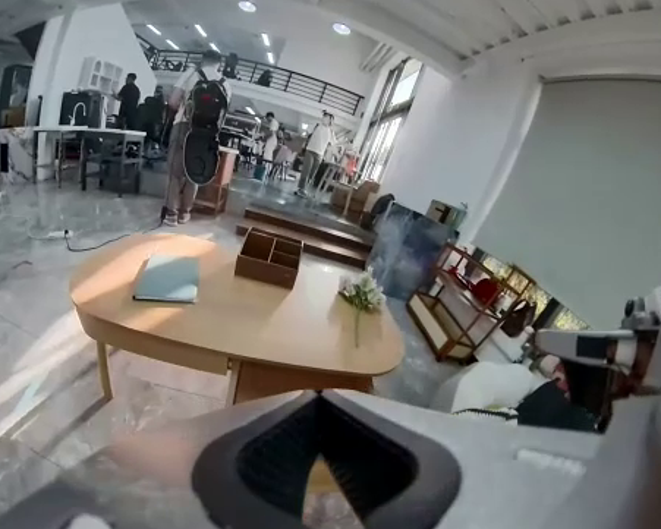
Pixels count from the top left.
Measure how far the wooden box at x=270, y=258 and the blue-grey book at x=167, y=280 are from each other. About 29 centimeters apart.
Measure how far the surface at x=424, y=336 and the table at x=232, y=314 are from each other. About 147 centimeters apart.
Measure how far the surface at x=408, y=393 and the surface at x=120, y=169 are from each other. About 339 centimeters apart.
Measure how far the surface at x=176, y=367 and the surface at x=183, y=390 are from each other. About 11 centimeters apart.
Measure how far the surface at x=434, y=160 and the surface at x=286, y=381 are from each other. About 281 centimeters apart.
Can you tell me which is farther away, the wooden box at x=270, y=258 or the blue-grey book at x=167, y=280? The wooden box sits farther back.
